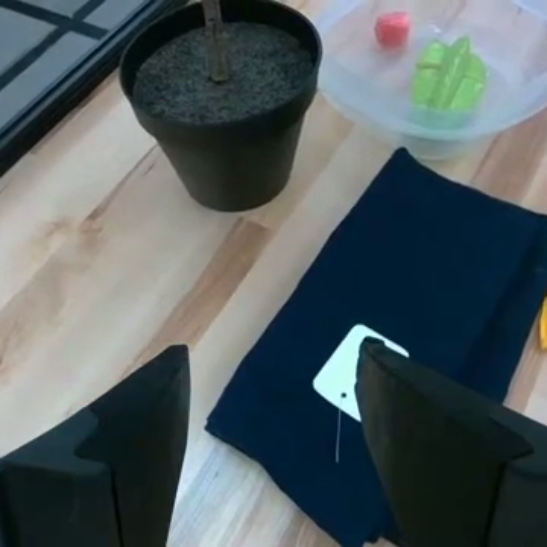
| the dark blue cloth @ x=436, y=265 sideways correction (cm) | right: 12.0 |
| forward reach from the gripper tips to the dark blue cloth (cm) | 18.9 |
